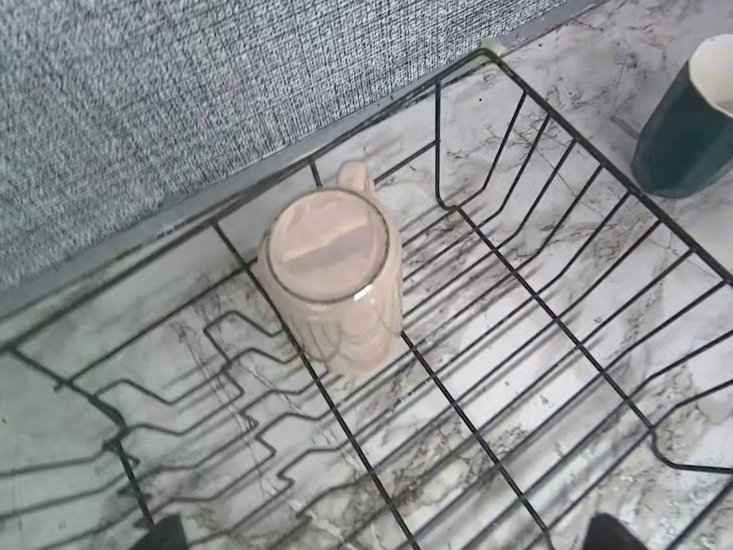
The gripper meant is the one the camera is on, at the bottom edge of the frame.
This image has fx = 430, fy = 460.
Q1. how far is the tall pale pink mug at pixel <332, 278> away from the gripper tips
I need it in millimetres.
A1. 151

